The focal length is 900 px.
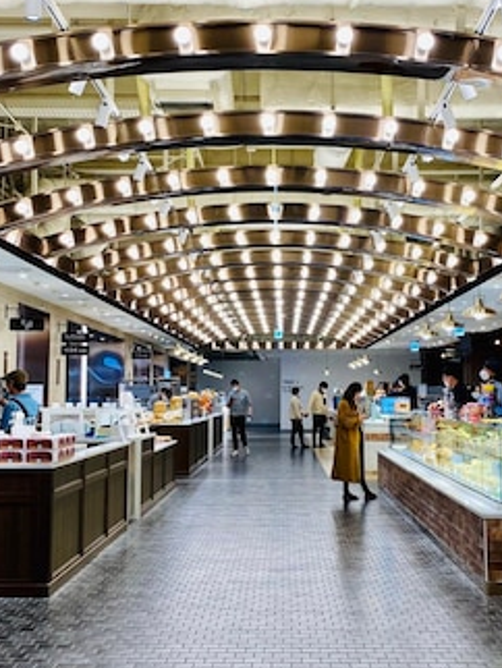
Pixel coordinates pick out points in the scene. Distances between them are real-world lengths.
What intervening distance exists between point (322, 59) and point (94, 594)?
442 centimetres

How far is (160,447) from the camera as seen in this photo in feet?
45.2

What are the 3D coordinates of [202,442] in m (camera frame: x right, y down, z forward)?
(-1.11, 2.51, 21.02)

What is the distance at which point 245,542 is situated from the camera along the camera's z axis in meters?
9.50

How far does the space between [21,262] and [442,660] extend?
10.0 m

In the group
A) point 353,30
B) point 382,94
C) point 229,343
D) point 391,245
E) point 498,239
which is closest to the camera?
point 353,30

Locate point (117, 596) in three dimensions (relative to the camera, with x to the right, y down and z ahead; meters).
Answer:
(-1.01, 1.99, 6.98)

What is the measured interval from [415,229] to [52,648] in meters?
8.61

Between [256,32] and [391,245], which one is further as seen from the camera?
[391,245]

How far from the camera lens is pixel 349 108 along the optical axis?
995 centimetres

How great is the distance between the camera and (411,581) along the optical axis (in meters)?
7.24

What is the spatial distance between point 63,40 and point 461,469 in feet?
17.1

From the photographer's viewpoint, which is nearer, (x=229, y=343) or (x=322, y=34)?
(x=322, y=34)

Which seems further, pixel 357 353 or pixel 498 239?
pixel 357 353

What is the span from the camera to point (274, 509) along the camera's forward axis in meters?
12.1

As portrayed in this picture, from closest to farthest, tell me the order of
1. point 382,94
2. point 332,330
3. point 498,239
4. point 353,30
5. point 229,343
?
point 353,30 < point 382,94 < point 498,239 < point 332,330 < point 229,343

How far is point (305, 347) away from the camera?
143ft

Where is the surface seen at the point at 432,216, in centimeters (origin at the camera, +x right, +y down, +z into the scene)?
(281, -182, 1387)

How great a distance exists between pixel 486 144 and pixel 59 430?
5.13 m

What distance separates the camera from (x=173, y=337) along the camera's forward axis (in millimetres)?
29812

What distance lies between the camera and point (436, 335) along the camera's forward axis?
25.8m

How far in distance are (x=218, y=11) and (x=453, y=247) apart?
24.2 feet

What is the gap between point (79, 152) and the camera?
350 inches
